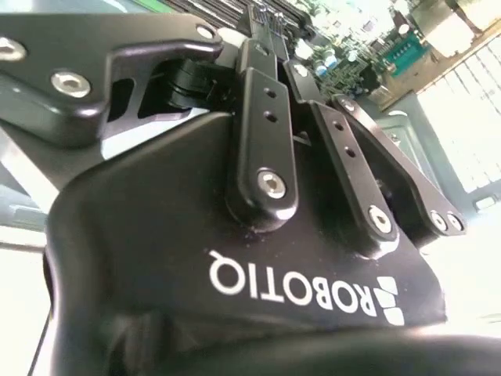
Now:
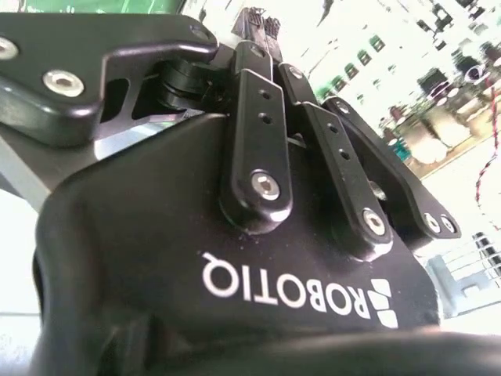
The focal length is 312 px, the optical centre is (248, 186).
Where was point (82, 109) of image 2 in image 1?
moved
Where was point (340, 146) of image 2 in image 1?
moved
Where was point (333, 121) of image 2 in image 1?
moved
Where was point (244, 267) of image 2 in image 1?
moved
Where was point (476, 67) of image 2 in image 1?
out of view
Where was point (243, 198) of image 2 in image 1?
moved
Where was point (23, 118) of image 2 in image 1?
moved
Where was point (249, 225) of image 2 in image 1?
moved
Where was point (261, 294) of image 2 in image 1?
moved
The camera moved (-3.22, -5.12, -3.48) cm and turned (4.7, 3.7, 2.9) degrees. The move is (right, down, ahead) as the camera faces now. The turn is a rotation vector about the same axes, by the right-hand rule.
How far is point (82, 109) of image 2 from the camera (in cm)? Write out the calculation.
Match in image 1: it moved, so can't triangulate
Estimated depth ≈ 7.3 cm
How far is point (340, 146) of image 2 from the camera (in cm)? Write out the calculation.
Match in image 1: it moved, so can't triangulate
Estimated depth ≈ 10.3 cm
